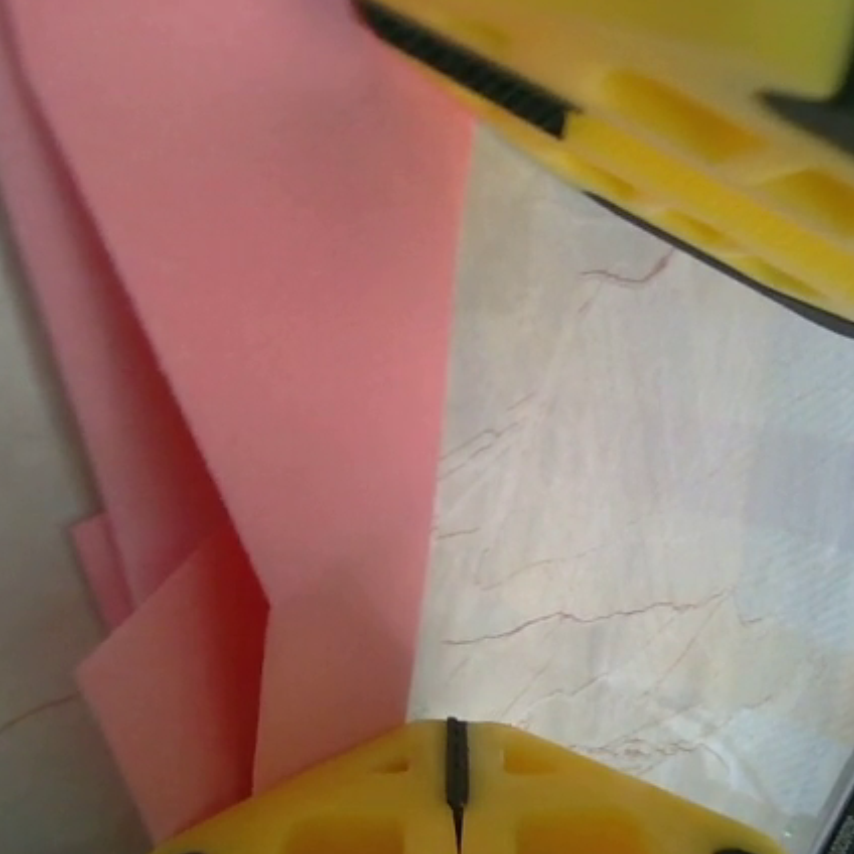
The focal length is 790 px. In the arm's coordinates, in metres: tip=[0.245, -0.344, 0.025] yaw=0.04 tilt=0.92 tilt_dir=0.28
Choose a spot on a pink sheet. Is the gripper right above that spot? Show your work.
Pink sheet: at (236, 202)
Spot straight below the gripper: (408, 743)
Gap right in the picture ≈ -0.022 m
Gap up in the picture ≈ 0.062 m
Picture right, in the arm's axes = (cos(yaw), sin(yaw)) = (cos(0.04), sin(0.04)) = (0.999, 0.040)
Picture up, in the arm's axes = (-sin(yaw), cos(yaw)) = (-0.040, 0.999)
Move = gap right × picture right + gap up × picture up = -0.022 × (0.999, 0.040) + 0.062 × (-0.040, 0.999) = (-0.024, 0.061) m
New position = tip + move = (0.245, -0.344) + (-0.024, 0.061) = (0.221, -0.283) m
Distance to move = √((-0.024)² + 0.061²) = 0.066 m
Lined up (within 0.02 m)? 0.066 ≥ 0.02, so no
